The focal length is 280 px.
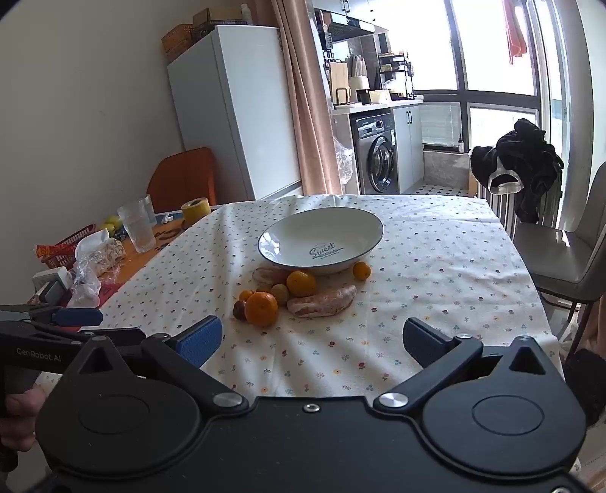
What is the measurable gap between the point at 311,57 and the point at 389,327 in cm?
141.9

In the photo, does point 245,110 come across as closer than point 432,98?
Yes

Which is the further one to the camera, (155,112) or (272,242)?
(155,112)

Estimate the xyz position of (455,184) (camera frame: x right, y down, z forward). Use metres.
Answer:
(1.495, -0.682, 2.605)

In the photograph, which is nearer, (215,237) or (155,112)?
(215,237)

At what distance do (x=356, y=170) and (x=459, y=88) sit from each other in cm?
158.5

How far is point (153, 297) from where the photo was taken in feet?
1.425

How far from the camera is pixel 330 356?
285 millimetres

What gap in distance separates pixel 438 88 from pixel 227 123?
7.514ft

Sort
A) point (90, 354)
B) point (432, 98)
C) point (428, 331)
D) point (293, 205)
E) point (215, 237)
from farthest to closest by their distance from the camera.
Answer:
point (432, 98)
point (293, 205)
point (215, 237)
point (428, 331)
point (90, 354)

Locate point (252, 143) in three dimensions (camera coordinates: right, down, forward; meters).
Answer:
(-0.262, -0.473, 1.173)

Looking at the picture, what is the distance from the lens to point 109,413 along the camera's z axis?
4.2 cm

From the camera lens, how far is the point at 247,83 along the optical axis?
1070 mm

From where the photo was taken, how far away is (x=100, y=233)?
0.607 metres

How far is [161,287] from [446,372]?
497 mm

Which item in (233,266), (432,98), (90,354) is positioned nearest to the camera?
(90,354)

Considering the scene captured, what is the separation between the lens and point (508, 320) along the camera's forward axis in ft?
0.872

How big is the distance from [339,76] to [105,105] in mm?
1442

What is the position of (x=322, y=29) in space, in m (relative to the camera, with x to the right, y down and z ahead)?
(0.071, -1.417, 1.407)

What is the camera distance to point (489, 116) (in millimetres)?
2121

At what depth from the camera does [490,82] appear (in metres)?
1.893

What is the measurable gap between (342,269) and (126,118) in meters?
1.437

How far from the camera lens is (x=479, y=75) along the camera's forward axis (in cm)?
192.6
